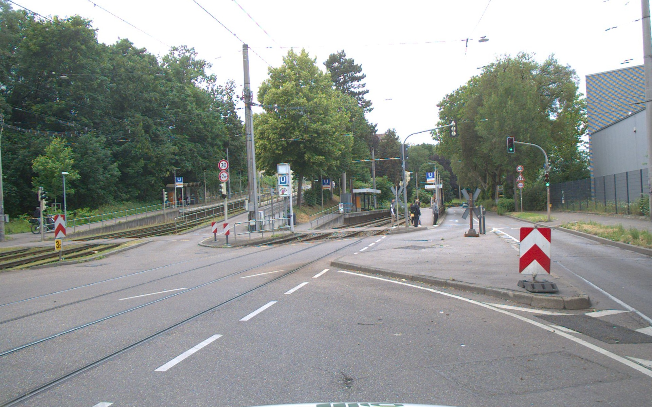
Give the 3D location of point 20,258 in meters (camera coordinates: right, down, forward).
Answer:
(-14.18, 2.55, 25.01)

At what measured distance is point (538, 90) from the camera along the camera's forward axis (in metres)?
57.1

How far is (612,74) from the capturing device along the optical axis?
5212 centimetres

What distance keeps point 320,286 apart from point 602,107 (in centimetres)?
5075

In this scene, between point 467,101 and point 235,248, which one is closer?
point 235,248

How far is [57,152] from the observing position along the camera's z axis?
1809 inches

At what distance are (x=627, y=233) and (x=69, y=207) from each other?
4604 centimetres

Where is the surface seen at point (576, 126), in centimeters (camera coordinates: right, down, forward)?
(2874, -826, 6439)

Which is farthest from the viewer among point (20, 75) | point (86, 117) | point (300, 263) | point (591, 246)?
point (86, 117)

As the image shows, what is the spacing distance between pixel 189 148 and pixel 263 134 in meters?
23.8

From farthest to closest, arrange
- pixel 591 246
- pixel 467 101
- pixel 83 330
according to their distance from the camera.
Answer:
pixel 467 101 > pixel 591 246 > pixel 83 330

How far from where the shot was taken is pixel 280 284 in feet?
36.5

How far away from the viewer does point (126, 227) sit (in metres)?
45.5

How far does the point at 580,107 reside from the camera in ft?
210

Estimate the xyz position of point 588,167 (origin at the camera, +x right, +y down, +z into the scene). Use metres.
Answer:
(29.39, -3.59, 62.64)

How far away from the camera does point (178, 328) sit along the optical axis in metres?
7.40

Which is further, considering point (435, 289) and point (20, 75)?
point (20, 75)

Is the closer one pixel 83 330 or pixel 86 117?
pixel 83 330

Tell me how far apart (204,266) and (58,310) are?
272 inches

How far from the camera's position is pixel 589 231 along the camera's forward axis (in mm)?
23860

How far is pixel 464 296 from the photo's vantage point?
29.5ft

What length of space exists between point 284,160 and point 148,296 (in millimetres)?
37593

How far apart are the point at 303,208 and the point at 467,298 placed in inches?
1688
